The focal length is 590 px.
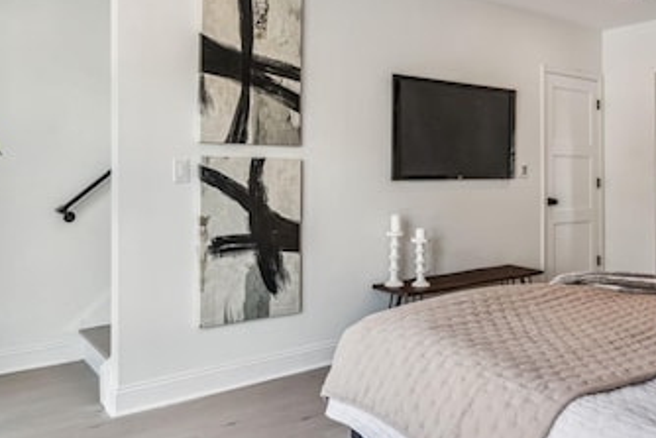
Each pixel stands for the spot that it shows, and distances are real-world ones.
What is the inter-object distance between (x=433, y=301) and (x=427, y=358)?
1.85 feet

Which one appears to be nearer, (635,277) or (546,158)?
(635,277)

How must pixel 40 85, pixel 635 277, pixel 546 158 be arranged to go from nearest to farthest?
pixel 635 277
pixel 40 85
pixel 546 158

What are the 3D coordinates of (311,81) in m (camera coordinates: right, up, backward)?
(-0.09, 0.83, -3.55)

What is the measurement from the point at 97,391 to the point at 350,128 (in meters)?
2.05

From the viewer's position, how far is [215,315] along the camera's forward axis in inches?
129

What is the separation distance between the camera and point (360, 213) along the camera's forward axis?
3.78 m

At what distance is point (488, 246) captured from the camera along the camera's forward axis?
4.43 meters

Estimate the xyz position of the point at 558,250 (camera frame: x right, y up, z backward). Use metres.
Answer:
(1.99, -0.27, -4.90)

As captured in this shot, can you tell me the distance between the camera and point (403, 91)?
153 inches

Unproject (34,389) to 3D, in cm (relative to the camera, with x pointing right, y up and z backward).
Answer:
(-157, -92, -345)

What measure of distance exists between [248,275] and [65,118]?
5.28 ft

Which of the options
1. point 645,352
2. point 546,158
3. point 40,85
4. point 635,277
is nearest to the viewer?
point 645,352

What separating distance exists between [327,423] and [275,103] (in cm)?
173

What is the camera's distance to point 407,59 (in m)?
3.93

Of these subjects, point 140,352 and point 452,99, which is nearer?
point 140,352

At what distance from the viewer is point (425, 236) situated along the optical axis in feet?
12.9

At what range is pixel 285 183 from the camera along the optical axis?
3442 millimetres

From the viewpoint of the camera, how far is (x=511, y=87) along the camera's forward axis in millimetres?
4483

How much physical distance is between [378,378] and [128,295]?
1526 millimetres

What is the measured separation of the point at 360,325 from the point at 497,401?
789 mm

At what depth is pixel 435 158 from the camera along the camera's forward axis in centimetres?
405

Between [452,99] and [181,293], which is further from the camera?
[452,99]
